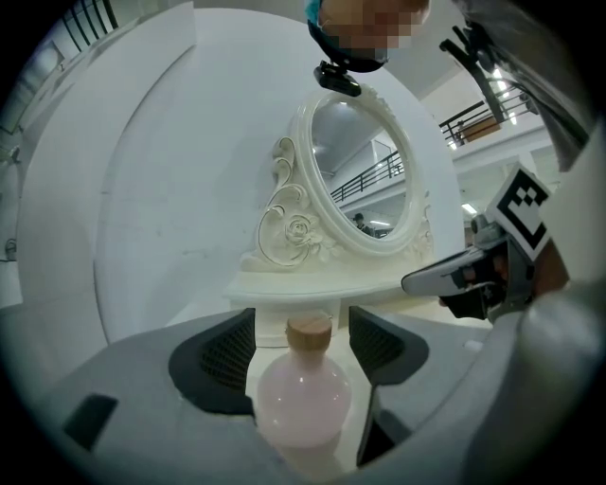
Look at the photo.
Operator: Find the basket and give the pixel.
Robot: I don't see the basket anywhere in the frame.
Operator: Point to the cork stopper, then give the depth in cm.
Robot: (310, 332), 8.1 cm
